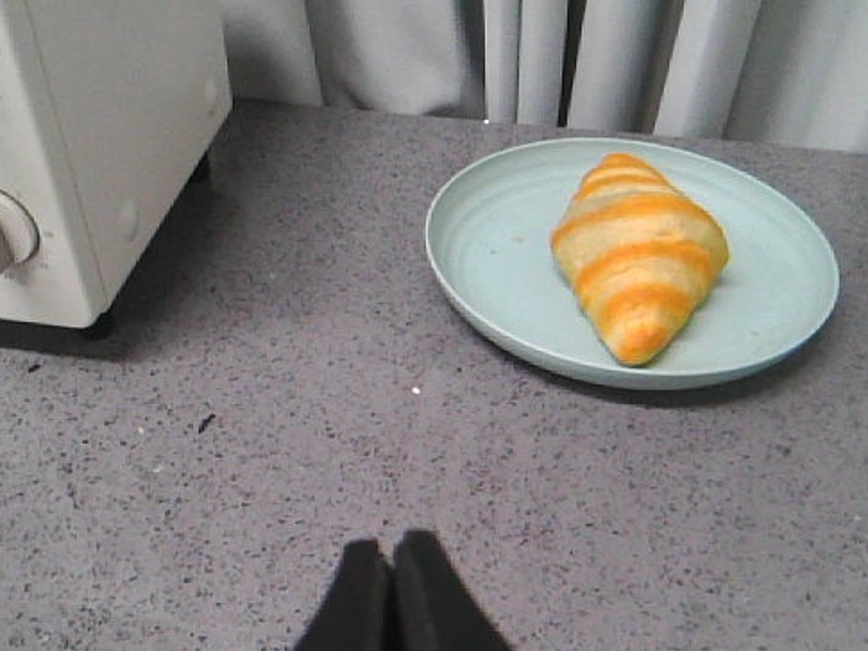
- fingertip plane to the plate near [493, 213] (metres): 0.396
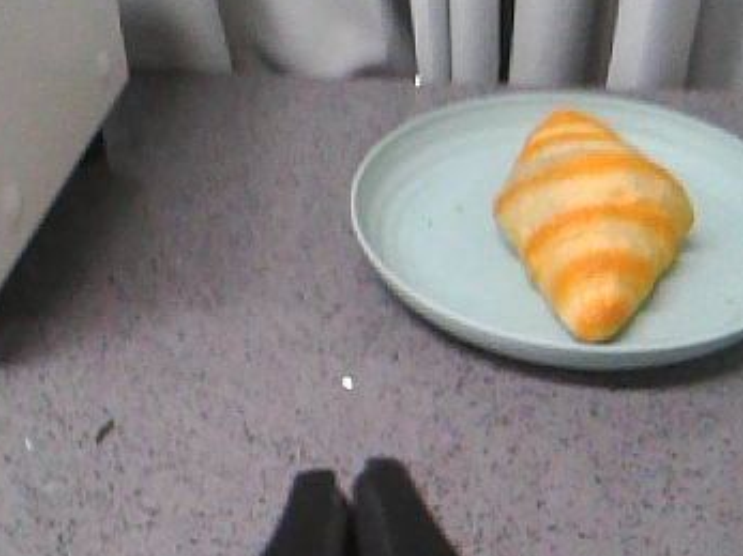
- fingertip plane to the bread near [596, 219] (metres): 0.313
